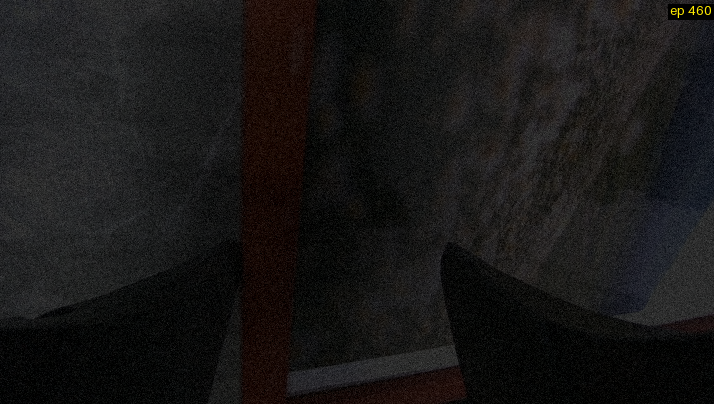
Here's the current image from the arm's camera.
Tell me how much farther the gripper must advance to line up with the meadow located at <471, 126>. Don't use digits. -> Forty-five millimetres
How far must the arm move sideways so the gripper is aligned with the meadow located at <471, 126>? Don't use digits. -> Right: fifty-six millimetres
